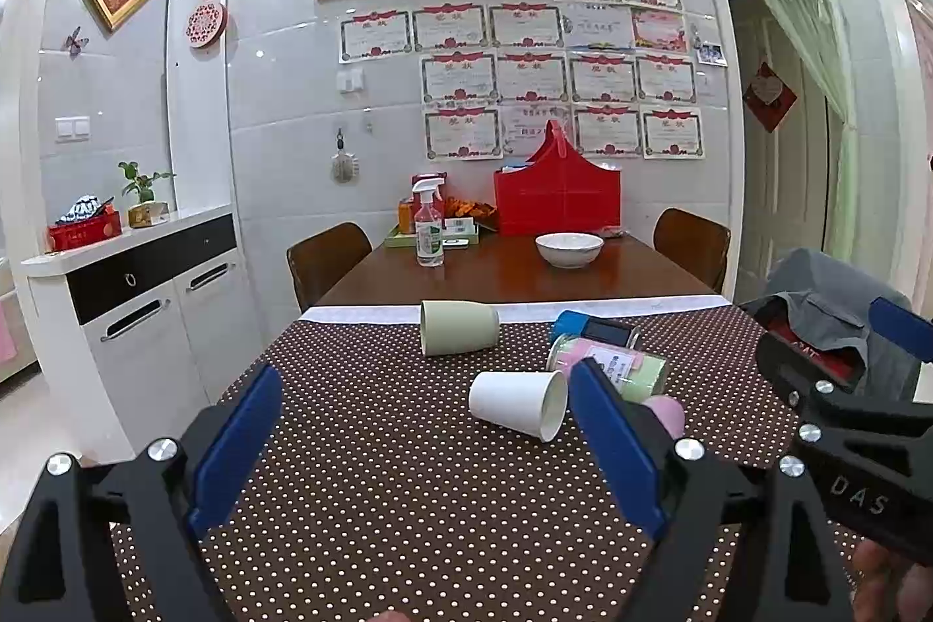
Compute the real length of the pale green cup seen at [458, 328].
Probably 4.5 inches.

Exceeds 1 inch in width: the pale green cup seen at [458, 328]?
Yes.

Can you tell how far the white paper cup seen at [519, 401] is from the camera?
Around 14.6 inches.

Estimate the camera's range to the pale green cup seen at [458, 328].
About 21.7 inches from the camera.

